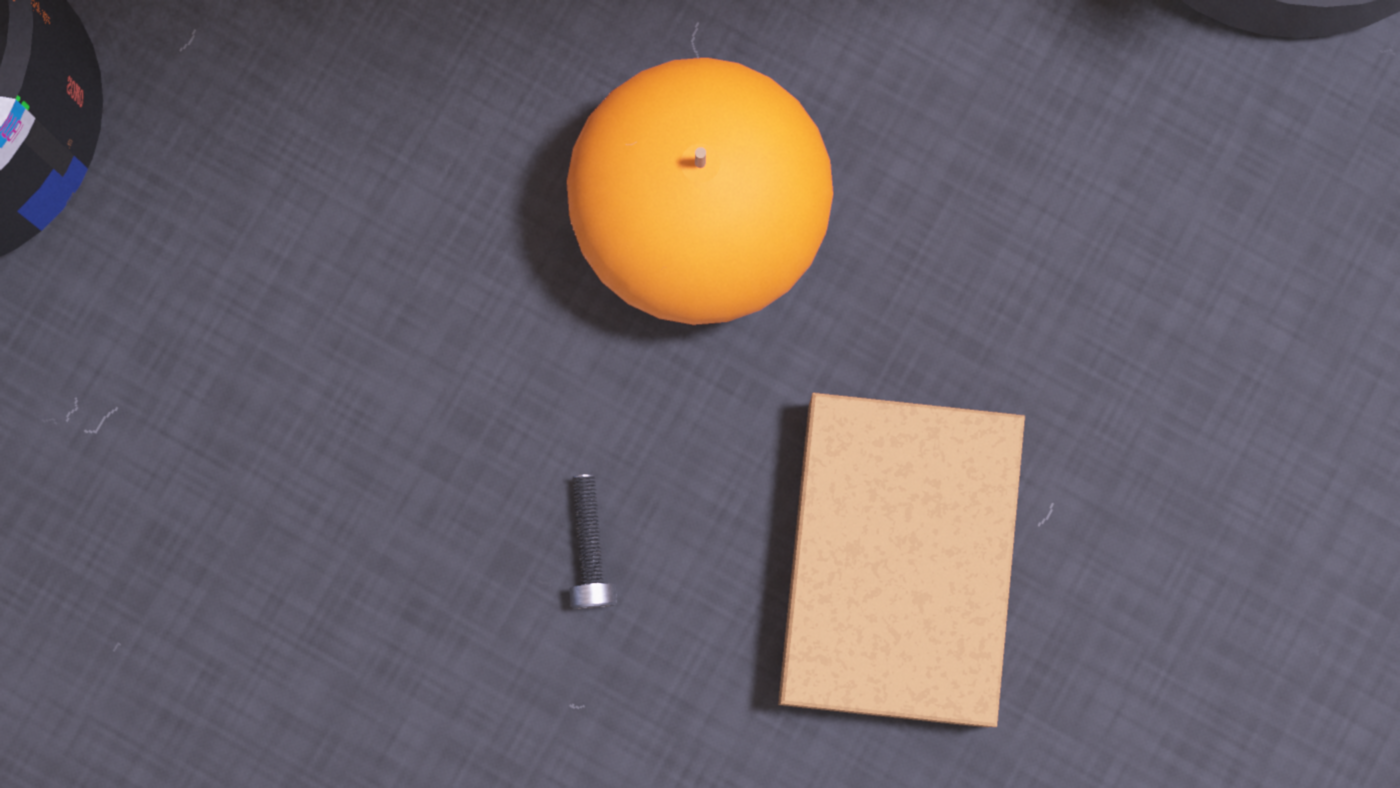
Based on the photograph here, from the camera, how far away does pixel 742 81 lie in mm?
587

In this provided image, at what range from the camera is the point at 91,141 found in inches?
24.58

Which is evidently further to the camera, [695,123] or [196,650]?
[196,650]

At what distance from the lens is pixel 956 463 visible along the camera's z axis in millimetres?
605

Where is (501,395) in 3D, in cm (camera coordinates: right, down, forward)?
(-5.0, 0.0, 62.7)

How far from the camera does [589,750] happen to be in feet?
2.017

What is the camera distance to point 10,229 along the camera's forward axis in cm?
61.1

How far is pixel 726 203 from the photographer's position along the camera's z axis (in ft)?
1.887

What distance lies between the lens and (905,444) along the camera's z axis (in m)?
0.605

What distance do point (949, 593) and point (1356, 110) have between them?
16.6 cm

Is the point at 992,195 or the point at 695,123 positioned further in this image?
the point at 992,195

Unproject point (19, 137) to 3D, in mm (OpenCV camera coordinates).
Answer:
(-156, -59, 574)

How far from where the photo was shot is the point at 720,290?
0.585 m

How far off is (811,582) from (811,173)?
0.098m

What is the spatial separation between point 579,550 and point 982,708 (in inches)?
4.15

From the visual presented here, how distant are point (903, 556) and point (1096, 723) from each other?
66 millimetres
